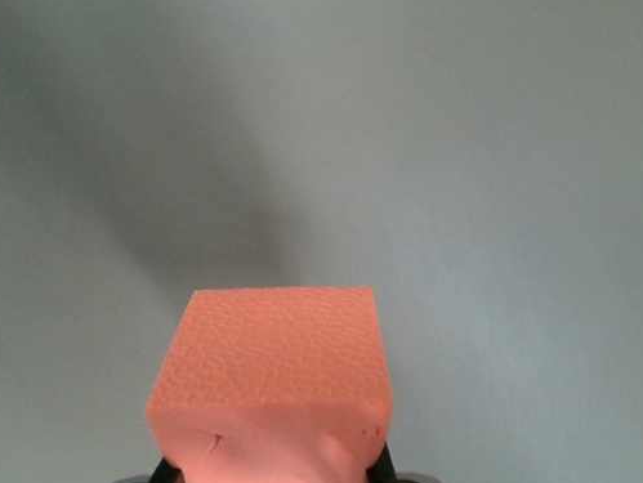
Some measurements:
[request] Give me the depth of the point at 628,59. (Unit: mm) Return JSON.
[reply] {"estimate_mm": 250}
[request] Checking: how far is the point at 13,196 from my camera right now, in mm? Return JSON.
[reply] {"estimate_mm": 259}
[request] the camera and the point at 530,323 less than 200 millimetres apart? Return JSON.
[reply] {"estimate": false}
